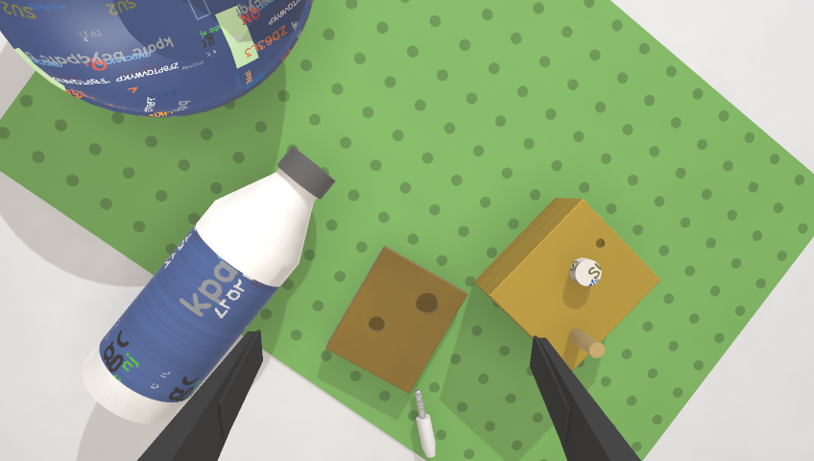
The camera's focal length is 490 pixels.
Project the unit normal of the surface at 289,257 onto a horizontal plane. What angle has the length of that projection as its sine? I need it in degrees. 61
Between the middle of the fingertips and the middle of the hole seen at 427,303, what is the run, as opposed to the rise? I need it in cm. 2.9
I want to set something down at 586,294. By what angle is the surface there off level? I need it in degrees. 0
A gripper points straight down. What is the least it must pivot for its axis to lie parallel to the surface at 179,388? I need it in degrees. 40
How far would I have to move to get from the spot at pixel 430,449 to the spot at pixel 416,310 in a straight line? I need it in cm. 9.1
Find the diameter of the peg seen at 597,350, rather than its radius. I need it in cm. 0.8
